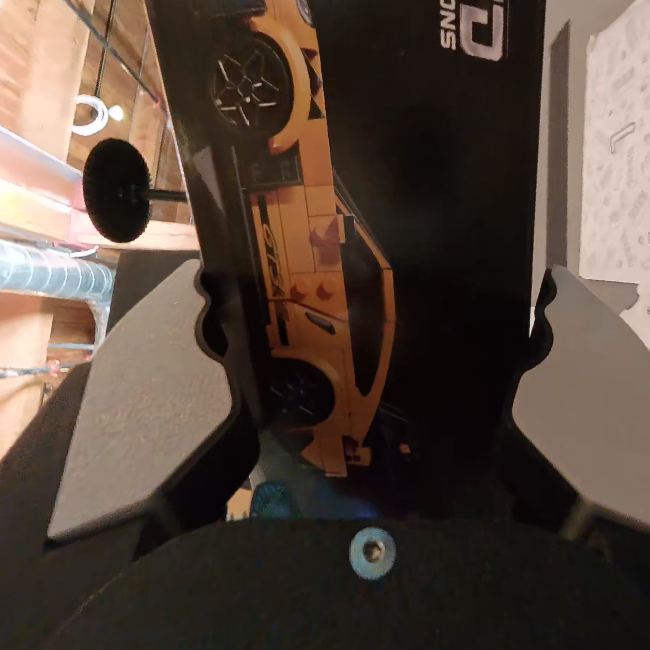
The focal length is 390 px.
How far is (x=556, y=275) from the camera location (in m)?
0.103

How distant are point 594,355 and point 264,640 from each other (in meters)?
0.077

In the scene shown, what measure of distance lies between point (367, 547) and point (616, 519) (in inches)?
1.45

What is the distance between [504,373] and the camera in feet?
0.324

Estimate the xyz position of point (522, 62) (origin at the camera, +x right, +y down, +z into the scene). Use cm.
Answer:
(4.1, -5.4, 7.0)

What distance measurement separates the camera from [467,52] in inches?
2.81

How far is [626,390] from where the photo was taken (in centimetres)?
7.1

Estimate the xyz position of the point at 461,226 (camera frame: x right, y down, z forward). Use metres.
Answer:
(0.033, -0.024, 0.086)

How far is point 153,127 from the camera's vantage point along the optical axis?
4.278 meters

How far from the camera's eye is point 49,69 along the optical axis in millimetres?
3009

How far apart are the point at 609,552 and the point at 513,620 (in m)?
0.019

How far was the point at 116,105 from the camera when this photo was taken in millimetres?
3951

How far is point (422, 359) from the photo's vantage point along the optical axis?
0.335 ft

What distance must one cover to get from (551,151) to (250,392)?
481 mm

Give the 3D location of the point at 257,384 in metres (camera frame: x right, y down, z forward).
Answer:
(-0.018, 0.016, 0.118)

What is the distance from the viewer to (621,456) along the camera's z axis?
61 millimetres

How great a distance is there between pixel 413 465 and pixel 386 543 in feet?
0.216
